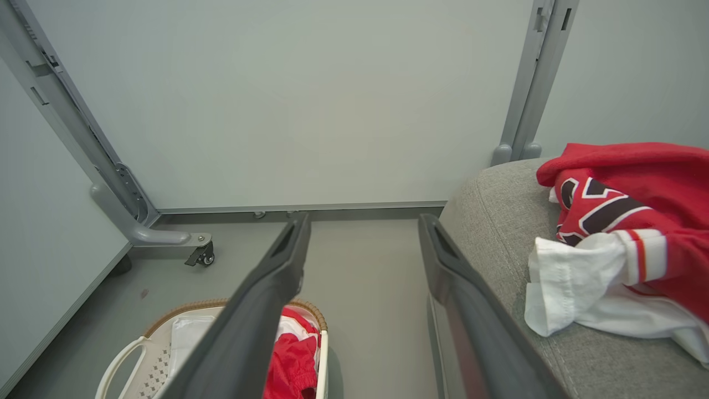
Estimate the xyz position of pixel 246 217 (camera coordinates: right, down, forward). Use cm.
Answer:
(-33.6, 5.9, 84.8)

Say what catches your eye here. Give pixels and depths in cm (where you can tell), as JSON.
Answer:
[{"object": "oval white basket", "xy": [125, 355], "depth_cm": 37.5}, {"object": "red jersey", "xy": [626, 199], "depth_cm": 17.5}, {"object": "grey seat", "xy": [498, 210], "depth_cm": 30.1}, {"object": "white band", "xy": [289, 326]}]

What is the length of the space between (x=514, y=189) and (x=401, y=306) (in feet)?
1.184

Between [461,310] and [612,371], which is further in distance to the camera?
[612,371]

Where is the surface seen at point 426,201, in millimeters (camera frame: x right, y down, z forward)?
(192, 7, 719)

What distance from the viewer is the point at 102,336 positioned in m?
0.568

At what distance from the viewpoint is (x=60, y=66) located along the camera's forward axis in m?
0.540

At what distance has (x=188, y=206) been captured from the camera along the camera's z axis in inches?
30.51

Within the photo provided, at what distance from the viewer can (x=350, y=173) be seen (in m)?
0.677

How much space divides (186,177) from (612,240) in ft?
2.688

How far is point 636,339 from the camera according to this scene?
0.544ft

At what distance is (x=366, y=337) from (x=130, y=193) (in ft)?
2.411

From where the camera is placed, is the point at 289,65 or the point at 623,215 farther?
the point at 289,65

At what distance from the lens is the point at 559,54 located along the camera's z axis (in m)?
0.493

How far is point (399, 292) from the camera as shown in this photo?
23.48 inches

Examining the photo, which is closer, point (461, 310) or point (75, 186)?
point (461, 310)

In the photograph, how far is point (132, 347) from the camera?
0.385m

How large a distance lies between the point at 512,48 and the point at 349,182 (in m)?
0.438
